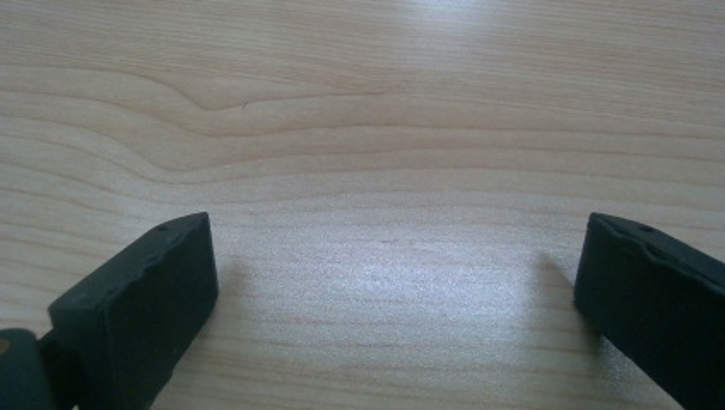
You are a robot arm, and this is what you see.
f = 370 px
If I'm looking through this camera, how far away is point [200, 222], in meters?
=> 0.08
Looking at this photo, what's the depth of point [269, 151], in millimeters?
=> 120
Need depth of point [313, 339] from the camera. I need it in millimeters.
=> 95
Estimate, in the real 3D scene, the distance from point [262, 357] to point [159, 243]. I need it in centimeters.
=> 4
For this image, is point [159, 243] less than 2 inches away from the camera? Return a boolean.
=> false
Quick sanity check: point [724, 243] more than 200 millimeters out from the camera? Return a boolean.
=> false
